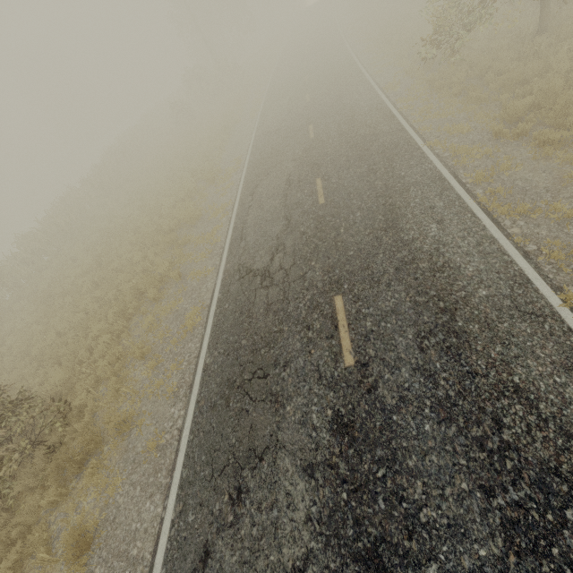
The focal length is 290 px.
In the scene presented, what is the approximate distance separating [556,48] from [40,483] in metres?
20.3

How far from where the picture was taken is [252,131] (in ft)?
61.7

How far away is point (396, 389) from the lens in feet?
15.9

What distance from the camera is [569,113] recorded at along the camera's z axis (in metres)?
8.02

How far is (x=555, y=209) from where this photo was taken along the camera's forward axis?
20.4 ft

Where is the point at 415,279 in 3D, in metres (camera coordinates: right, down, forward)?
(2.79, -0.14, 6.17)

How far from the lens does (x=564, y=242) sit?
18.7 feet

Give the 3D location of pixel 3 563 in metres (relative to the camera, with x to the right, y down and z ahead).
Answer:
(-5.49, 5.37, 5.55)

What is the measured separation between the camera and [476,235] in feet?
21.0

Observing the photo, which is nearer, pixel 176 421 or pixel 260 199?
pixel 176 421

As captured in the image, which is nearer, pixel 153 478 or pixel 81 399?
pixel 153 478

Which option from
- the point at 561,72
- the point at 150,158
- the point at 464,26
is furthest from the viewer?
the point at 150,158

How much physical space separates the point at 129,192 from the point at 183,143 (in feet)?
22.0

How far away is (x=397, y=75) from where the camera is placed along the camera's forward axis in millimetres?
15211

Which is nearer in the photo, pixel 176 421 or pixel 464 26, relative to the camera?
pixel 176 421

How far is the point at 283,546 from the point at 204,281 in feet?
24.0

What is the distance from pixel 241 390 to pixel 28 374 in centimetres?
840

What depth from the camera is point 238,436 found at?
544 centimetres

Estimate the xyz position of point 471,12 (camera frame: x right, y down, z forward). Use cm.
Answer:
(667, -990, 1034)

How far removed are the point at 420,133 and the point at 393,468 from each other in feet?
35.6

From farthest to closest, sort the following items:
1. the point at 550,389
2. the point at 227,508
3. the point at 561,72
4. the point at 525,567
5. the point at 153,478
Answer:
the point at 561,72, the point at 153,478, the point at 227,508, the point at 550,389, the point at 525,567
